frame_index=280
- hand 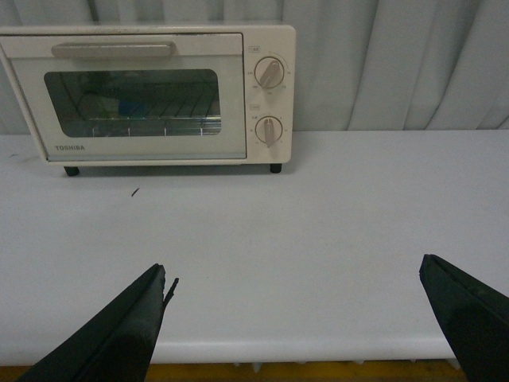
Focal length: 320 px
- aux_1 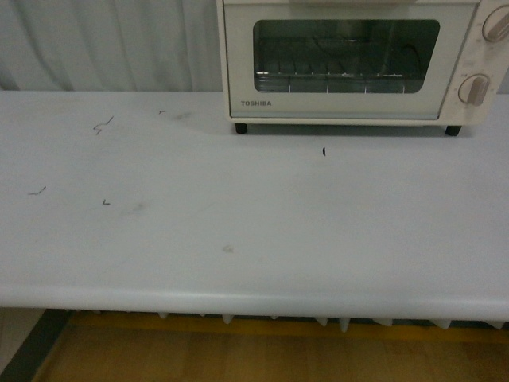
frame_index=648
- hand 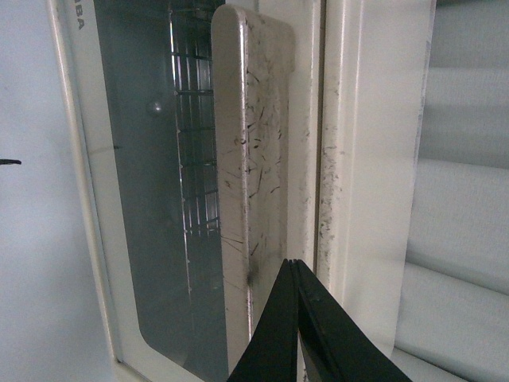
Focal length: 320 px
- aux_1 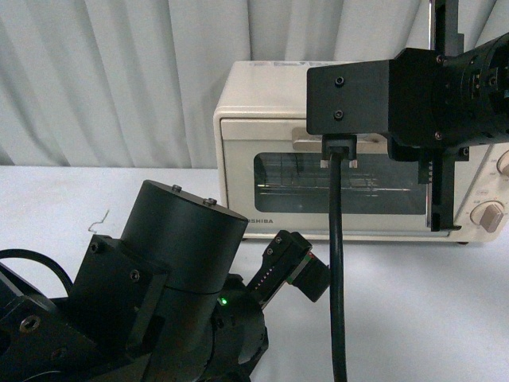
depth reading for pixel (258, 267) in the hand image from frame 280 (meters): 0.35
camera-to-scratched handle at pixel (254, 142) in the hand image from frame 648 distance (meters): 0.09
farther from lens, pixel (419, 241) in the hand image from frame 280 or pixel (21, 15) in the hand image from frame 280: pixel (21, 15) in the hand image from frame 280
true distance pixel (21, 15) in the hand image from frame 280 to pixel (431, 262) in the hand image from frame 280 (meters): 0.66
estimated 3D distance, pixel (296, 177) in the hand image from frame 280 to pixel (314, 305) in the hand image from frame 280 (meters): 0.26
